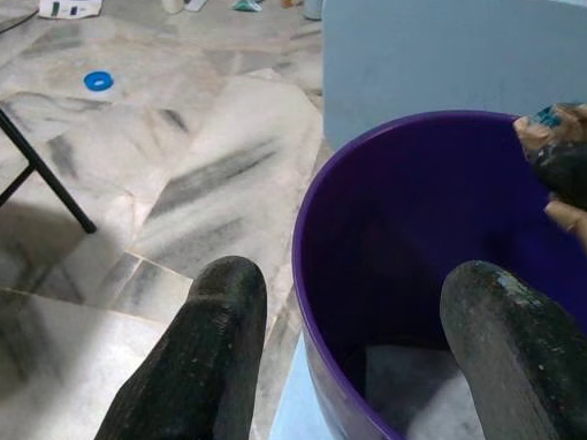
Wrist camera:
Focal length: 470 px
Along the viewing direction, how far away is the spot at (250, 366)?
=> around 8.2 cm
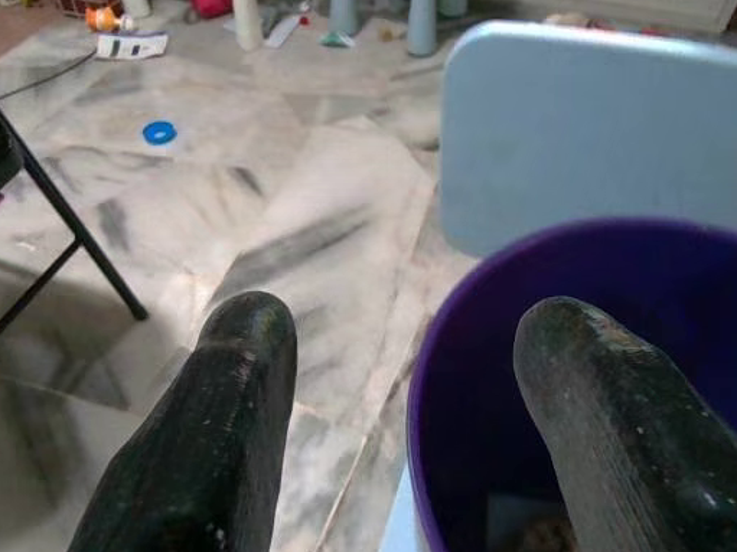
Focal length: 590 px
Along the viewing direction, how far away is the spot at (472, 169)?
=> around 45.9 cm
